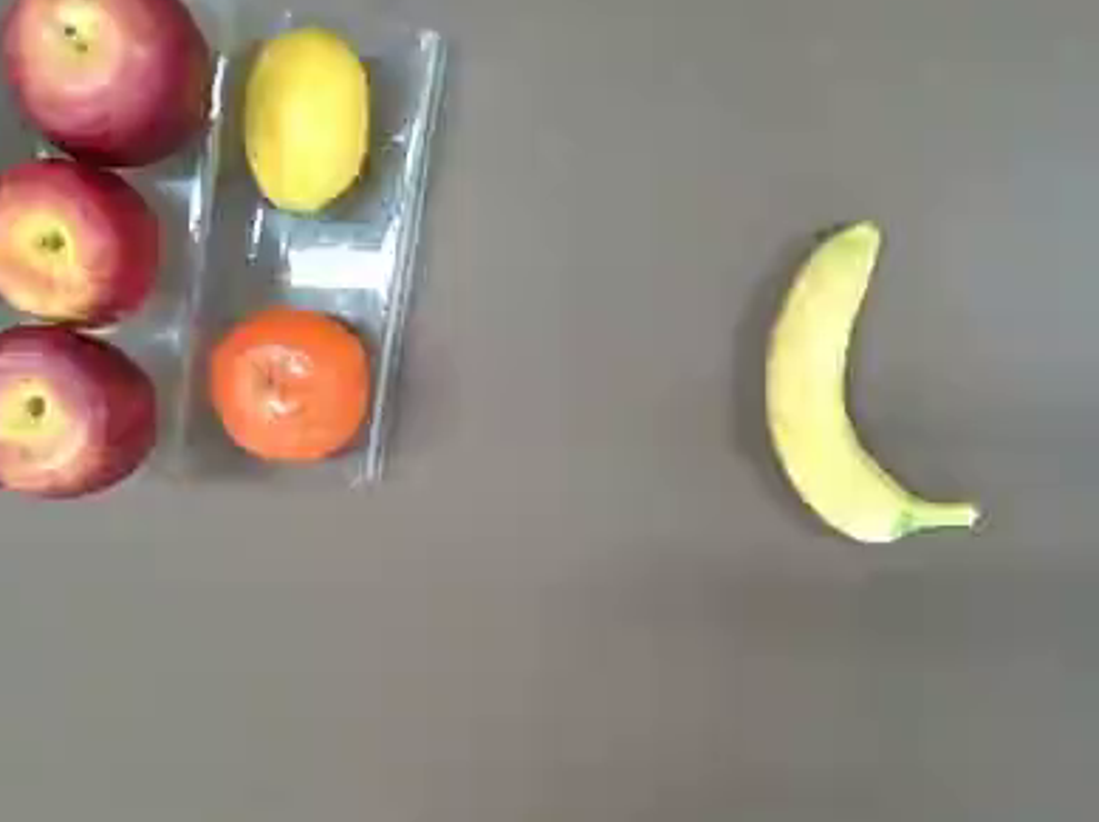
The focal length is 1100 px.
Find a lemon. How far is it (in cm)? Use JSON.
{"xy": [309, 83], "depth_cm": 48.3}
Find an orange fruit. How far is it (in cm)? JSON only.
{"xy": [289, 371], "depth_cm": 50.3}
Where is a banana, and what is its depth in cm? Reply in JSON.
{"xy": [848, 490], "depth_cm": 56.5}
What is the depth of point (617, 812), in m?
0.622
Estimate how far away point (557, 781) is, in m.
0.619
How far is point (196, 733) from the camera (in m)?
0.615
